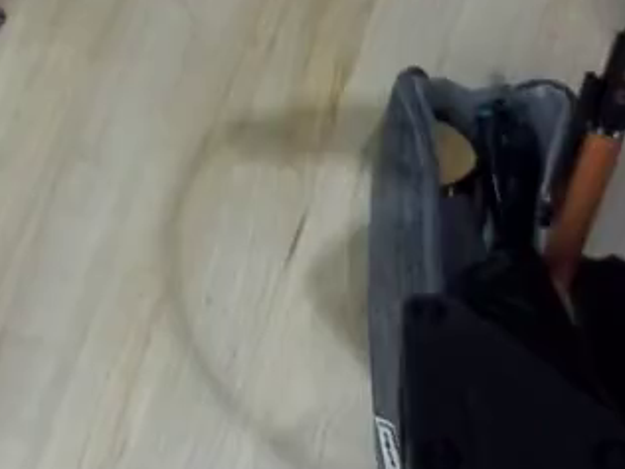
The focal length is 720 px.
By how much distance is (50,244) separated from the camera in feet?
1.36

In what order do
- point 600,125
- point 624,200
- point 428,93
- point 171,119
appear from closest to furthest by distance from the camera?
1. point 600,125
2. point 428,93
3. point 624,200
4. point 171,119

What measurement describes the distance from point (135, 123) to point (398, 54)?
0.494ft

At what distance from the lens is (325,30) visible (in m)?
0.40

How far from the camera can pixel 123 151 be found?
410 millimetres

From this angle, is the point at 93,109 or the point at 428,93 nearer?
the point at 428,93

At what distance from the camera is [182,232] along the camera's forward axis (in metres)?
0.41

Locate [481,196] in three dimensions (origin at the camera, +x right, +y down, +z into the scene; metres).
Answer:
(0.083, -0.018, 0.346)

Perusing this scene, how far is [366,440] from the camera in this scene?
390 mm

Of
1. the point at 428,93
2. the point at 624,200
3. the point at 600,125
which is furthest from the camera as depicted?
the point at 624,200

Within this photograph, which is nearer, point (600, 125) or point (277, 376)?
point (600, 125)

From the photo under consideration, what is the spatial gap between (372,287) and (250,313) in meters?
0.07

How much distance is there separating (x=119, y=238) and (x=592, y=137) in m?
0.29

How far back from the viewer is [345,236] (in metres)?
0.39

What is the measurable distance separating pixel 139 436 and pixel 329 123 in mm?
199

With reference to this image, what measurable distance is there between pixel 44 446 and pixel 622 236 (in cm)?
33.3

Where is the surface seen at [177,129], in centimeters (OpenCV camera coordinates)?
(-7.4, -5.8, 40.6)

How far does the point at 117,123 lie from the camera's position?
410mm

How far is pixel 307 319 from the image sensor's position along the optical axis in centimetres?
39.5

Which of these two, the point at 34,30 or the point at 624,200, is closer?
the point at 624,200

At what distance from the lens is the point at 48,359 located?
412mm

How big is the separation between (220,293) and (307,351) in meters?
0.06

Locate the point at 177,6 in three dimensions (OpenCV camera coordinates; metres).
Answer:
(-0.075, -0.127, 0.408)
